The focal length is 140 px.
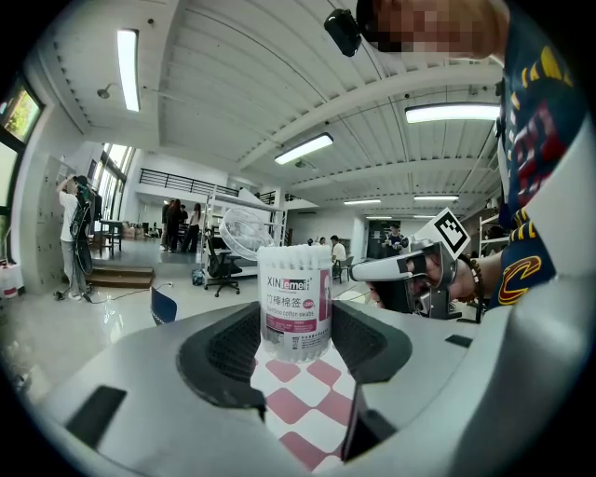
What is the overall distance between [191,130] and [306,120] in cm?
217.4

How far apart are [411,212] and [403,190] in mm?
2313

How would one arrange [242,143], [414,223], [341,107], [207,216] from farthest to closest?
[414,223] → [207,216] → [242,143] → [341,107]

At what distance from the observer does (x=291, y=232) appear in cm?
643.2

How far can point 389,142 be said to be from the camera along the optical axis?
193.0 cm

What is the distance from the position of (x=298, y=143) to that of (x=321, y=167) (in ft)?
3.539

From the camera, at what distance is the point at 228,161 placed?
124.79 inches

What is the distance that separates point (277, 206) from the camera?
453.9 centimetres

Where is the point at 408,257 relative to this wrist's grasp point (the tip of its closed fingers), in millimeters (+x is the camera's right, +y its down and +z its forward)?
(143, -24, 49)

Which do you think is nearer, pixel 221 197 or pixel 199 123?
pixel 199 123

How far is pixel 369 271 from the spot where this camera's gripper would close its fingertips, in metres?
0.110

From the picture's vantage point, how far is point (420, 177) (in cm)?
276.3

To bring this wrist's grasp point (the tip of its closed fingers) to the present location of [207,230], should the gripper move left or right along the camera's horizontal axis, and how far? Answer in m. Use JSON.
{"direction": "left", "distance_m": 1.601}

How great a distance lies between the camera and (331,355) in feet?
1.185

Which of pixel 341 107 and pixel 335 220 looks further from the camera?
pixel 335 220

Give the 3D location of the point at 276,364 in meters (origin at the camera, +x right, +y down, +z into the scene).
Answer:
(-0.057, 0.364, 0.312)

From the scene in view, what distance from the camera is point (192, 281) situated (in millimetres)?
2439

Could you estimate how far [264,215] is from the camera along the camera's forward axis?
6.547m

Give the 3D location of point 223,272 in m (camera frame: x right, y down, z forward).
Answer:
(-1.297, 0.653, 2.291)

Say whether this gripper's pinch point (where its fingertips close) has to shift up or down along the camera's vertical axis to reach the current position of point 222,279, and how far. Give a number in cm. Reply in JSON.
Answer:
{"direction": "down", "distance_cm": 86.2}

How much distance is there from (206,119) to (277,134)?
4.134ft

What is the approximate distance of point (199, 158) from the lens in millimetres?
2701

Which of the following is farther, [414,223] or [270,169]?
[414,223]

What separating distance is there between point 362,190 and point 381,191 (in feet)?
2.109

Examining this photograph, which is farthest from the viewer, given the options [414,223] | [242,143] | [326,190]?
[414,223]

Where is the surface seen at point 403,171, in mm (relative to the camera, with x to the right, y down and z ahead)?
(2367, -1411, 2500)

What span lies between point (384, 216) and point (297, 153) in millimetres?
5592
